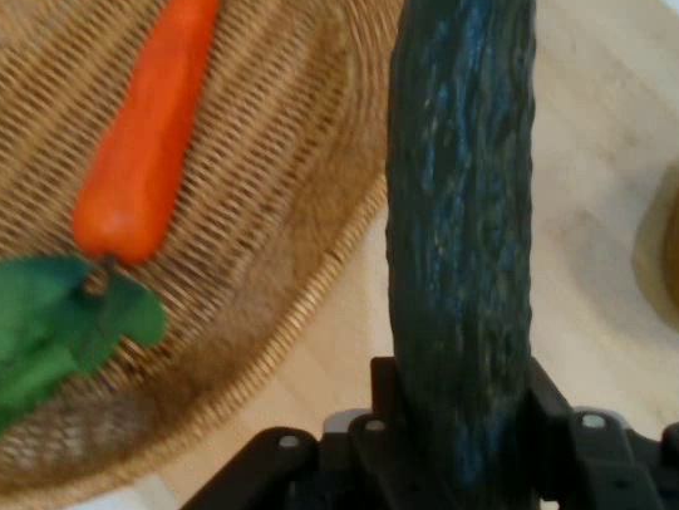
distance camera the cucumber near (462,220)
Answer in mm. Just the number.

143

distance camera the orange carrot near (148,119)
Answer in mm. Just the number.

354

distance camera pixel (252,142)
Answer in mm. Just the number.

381

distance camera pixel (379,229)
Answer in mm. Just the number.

375

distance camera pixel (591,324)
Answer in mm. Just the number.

362

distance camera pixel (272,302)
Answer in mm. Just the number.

344

